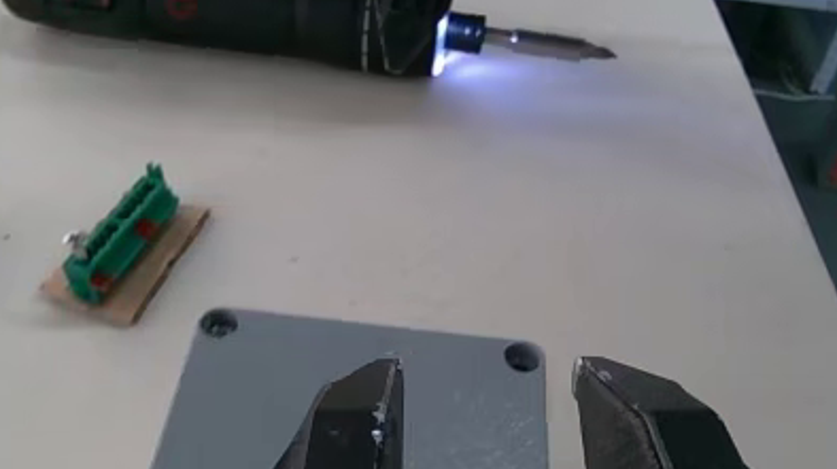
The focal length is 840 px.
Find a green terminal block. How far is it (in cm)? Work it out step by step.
Pixel: (105, 255)
Opposite edges: (68, 287), (163, 180)
Span in pixels = √((163 - 68)² + (287 - 180)²) = 143 px
Actual span ≈ 4.3 cm
Distance = focal length × actual span / span in pixels = 840 × 4.3 / 143 = 25.3 cm
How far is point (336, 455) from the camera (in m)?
0.07
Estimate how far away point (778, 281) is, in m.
0.27
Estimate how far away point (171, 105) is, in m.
0.30
